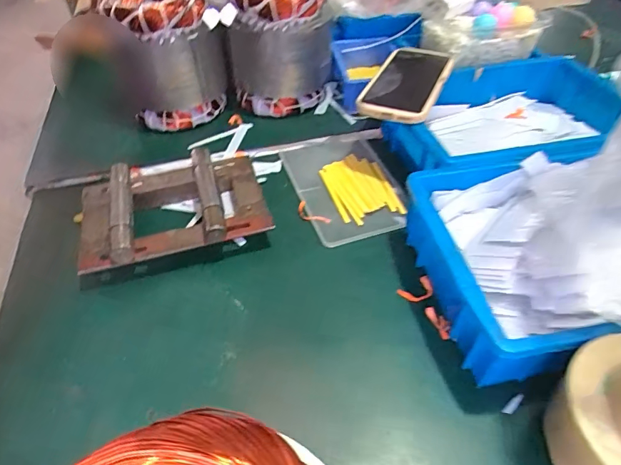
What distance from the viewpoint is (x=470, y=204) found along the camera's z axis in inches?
18.06

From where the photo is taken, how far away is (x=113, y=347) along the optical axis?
403 mm

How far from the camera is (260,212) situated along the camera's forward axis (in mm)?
480

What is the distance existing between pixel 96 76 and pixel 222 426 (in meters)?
0.641

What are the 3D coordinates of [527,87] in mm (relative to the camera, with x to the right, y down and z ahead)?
(304, -204, 611)

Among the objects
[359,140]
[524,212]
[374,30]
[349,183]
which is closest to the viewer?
[524,212]

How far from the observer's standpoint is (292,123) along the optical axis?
653mm

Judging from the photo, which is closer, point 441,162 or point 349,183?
point 441,162

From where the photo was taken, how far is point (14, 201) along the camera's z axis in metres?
2.011

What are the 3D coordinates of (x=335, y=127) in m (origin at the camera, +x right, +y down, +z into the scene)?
(0.036, -0.151, 0.627)

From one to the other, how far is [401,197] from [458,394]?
247mm

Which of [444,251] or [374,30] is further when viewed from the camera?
[374,30]

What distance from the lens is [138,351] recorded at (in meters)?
0.401

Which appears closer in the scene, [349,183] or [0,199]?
[349,183]

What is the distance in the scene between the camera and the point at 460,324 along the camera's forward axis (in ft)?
1.204

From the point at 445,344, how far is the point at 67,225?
441 mm

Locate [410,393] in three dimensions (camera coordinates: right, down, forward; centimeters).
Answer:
(8.4, 13.6, 37.0)

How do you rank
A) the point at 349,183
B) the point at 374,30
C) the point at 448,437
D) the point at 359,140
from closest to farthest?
the point at 448,437 < the point at 349,183 < the point at 359,140 < the point at 374,30

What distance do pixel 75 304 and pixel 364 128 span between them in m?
0.423

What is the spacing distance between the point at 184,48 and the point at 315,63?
0.179m

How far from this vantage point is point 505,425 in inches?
13.68

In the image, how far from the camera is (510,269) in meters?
0.367

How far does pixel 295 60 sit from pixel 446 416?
1.571 feet
